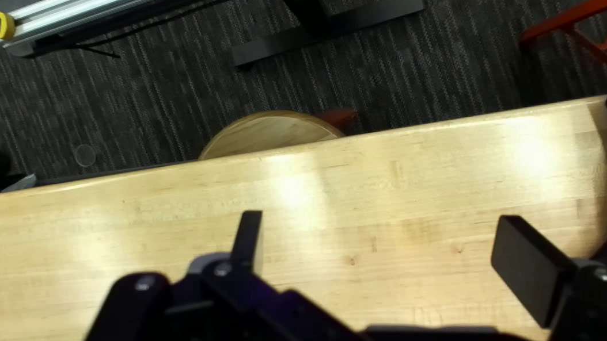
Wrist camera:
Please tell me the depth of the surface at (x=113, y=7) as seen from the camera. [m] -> 0.45 m
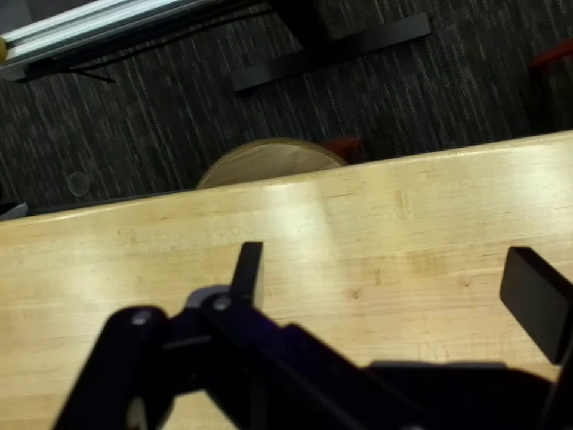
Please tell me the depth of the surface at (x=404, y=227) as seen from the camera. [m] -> 0.36 m
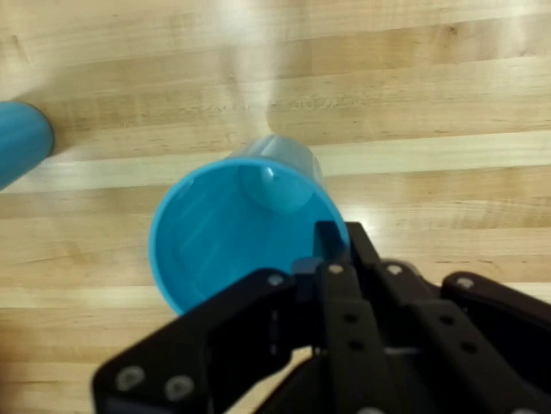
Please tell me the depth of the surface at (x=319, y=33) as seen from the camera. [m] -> 0.30 m
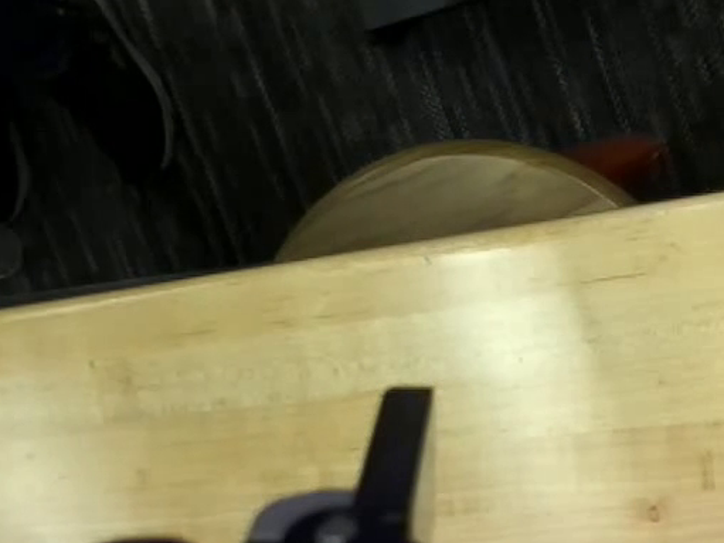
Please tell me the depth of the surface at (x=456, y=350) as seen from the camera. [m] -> 0.39 m
